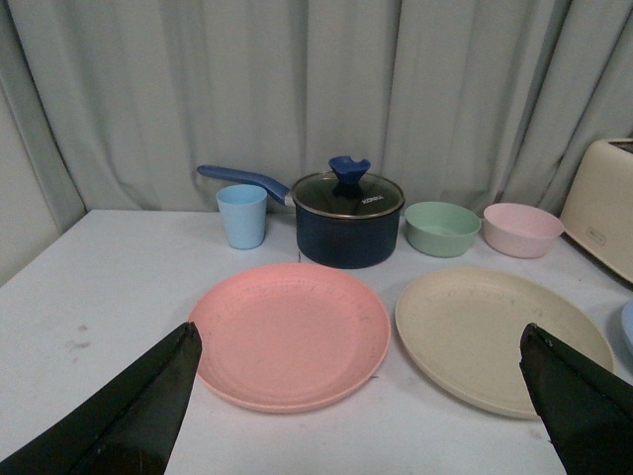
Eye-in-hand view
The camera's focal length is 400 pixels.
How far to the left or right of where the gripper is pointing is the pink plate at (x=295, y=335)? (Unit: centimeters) 3.3cm left
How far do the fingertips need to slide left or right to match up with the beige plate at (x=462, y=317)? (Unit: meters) 0.172m right
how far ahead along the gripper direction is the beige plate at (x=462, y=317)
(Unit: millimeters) around 298mm
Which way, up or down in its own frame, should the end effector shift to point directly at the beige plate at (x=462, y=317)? down
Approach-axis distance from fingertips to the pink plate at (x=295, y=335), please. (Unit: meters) around 0.264m
